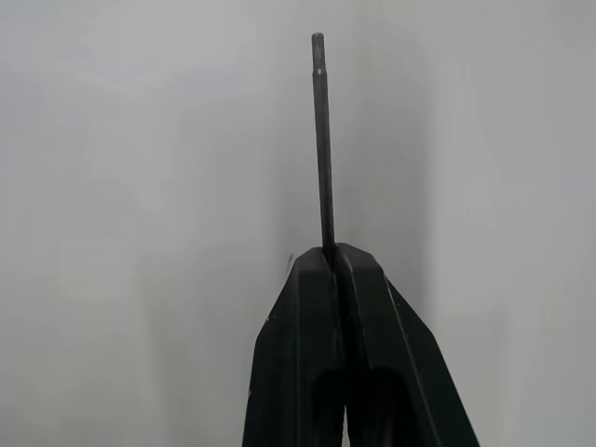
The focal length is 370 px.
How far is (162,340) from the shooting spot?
13.1cm

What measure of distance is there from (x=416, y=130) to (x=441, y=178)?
0.020 meters

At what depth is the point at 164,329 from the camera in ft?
0.429

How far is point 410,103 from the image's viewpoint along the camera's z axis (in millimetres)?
120

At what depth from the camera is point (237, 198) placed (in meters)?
0.119

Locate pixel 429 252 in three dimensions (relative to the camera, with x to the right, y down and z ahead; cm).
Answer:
(5.0, 1.1, 13.6)

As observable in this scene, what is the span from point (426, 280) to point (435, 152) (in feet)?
0.157

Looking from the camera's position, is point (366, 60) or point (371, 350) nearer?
point (371, 350)

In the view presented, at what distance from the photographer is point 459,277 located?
141 millimetres

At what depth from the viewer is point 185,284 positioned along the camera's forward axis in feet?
0.419

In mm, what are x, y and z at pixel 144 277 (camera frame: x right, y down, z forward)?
(-52, 18, 126)

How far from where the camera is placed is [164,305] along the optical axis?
129mm

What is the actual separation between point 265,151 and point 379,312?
2.60 inches

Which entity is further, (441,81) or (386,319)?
(441,81)

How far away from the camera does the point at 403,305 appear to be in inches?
2.75

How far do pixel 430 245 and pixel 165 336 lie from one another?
0.335ft

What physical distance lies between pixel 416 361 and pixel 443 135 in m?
0.089

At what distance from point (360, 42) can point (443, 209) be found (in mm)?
64

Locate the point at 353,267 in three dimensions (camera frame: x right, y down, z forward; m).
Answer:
(0.012, 0.009, 0.074)

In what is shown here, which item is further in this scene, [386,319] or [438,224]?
[438,224]

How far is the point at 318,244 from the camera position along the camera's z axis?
12.5 cm
